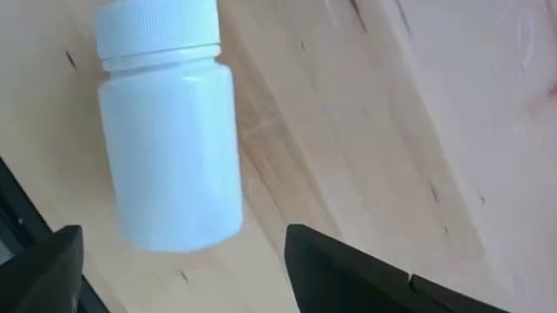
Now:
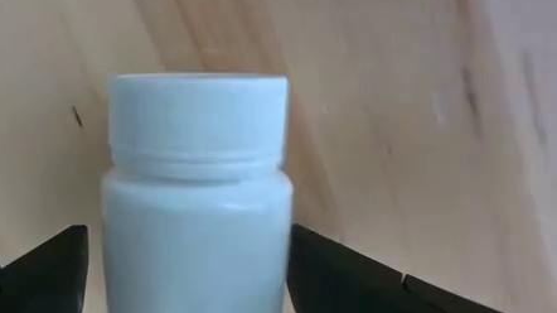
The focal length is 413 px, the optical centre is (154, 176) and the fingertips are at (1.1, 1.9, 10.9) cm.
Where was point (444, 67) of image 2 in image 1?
out of view
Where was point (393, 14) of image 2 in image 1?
out of view
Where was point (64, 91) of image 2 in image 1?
[58, 40]
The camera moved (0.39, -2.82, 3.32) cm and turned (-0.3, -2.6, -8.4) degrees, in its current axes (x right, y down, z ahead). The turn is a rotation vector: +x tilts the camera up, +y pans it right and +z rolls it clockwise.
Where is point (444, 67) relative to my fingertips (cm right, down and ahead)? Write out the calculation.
Same point in image 1: out of view, so can't triangulate
Estimated depth ≈ 9.2 cm
Right of the camera = (x - centre x) * depth / focal length = (444 - 154) * 9.2 / 413 = 6.5 cm
Down from the camera = (y - centre y) * depth / focal length = (67 - 176) * 9.2 / 413 = -2.4 cm
Offset = (right, down, depth) - fingertips = (6.5, -2.4, 9.2) - (1.1, 1.9, 10.9) = (5.4, -4.3, -1.7) cm
Between the fingers? no
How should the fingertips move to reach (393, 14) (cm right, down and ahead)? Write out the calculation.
Same point in image 1: out of view, so can't triangulate
Estimated depth ≈ 9.1 cm
Right of the camera = (x - centre x) * depth / focal length = (393 - 154) * 9.1 / 413 = 5.3 cm
Down from the camera = (y - centre y) * depth / focal length = (14 - 176) * 9.1 / 413 = -3.6 cm
Offset = (right, down, depth) - fingertips = (5.3, -3.6, 9.1) - (1.1, 1.9, 10.9) = (4.2, -5.5, -1.8) cm
Between the fingers? no
